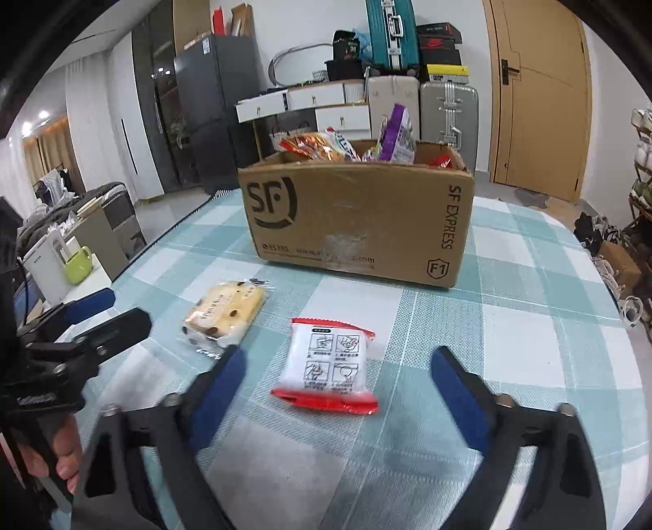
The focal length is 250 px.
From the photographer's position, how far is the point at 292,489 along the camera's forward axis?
114 millimetres

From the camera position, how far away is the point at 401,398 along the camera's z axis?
0.517 ft

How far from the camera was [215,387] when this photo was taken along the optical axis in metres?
0.076

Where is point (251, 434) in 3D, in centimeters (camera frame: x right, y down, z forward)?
(-6.0, 10.6, 14.5)

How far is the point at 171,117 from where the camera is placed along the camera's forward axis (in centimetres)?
185.1

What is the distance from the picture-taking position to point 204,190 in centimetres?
232.6

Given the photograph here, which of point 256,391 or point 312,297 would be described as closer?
point 256,391

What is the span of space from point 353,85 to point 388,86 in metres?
0.253

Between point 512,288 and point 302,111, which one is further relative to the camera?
point 302,111

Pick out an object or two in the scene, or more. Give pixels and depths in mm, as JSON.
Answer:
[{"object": "red-white packet", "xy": [326, 367], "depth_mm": 165}, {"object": "box", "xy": [359, 220], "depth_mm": 210}]

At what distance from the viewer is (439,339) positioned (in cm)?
18.8

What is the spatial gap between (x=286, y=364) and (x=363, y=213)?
0.439 ft

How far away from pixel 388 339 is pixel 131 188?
13.847ft

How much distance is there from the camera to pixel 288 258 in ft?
0.889

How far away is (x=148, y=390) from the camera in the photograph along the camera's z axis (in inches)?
6.47

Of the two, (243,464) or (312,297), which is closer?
(243,464)

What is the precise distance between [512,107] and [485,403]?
7.712ft

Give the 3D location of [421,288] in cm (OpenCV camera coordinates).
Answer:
(8.3, 0.6, 23.5)
